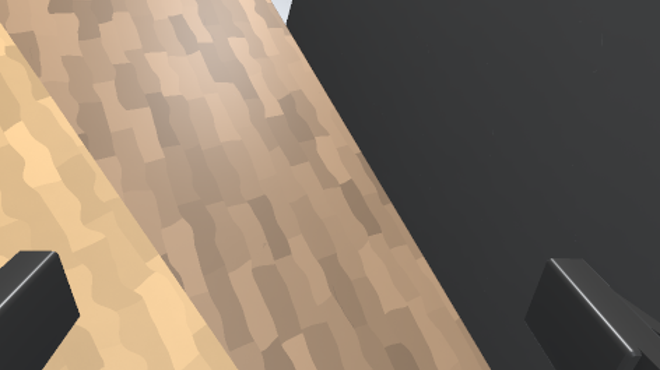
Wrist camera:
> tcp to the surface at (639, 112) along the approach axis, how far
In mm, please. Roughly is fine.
around 226 millimeters
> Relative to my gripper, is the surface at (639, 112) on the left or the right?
right
